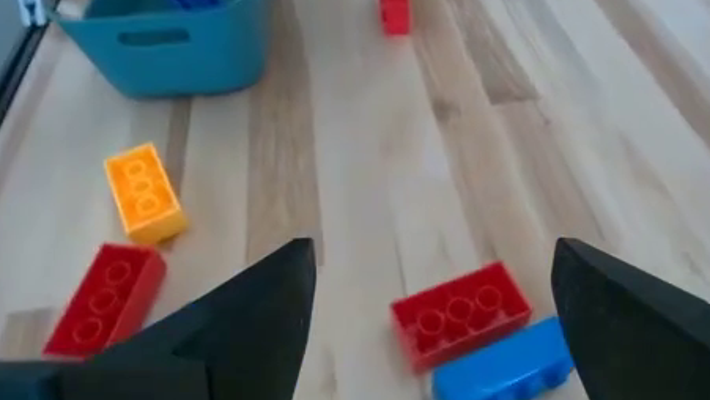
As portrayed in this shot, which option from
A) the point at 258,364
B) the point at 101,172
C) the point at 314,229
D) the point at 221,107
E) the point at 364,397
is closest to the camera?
the point at 258,364

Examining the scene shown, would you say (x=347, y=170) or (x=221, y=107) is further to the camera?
(x=221, y=107)

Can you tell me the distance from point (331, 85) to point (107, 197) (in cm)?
17.6

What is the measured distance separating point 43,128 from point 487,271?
338mm

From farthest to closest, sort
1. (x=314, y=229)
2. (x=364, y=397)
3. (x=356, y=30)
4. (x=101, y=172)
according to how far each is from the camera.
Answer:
1. (x=356, y=30)
2. (x=101, y=172)
3. (x=314, y=229)
4. (x=364, y=397)

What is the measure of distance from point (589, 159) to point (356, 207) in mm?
159

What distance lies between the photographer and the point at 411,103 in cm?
37.6

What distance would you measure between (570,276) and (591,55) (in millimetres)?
362

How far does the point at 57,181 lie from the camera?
35.4 centimetres

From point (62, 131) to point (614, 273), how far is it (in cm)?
40.2

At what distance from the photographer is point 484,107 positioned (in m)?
0.368

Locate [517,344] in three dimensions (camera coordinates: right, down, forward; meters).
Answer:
(0.074, 0.066, 0.231)

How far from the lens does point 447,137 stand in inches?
13.87

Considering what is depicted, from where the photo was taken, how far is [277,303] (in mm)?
83

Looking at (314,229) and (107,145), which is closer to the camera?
(314,229)

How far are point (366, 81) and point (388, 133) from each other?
0.060 m

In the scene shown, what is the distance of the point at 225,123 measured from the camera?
0.377m

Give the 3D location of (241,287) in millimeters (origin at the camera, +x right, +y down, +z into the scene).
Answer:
(-18, 14, 83)

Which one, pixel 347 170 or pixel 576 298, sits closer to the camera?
pixel 576 298

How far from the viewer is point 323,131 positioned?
0.366m

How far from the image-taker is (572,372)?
9.87 inches

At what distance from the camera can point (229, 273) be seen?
30.1cm

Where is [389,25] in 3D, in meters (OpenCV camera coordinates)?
(0.030, -0.148, 0.423)
